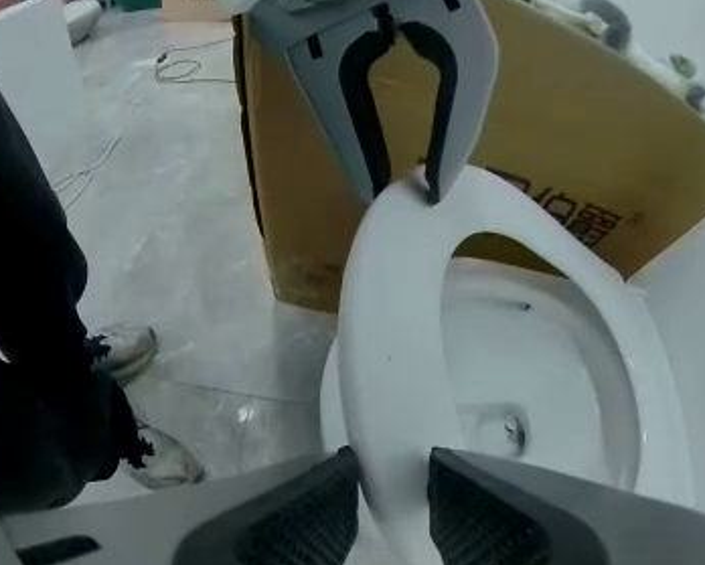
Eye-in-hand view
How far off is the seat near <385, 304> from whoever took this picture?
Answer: I'd say 14.8 cm.
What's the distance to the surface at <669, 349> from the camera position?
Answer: It's 26.8 cm away.
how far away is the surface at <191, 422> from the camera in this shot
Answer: 62.6 cm from the camera.
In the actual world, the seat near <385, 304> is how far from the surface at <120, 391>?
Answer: Looks like 68.4 cm.
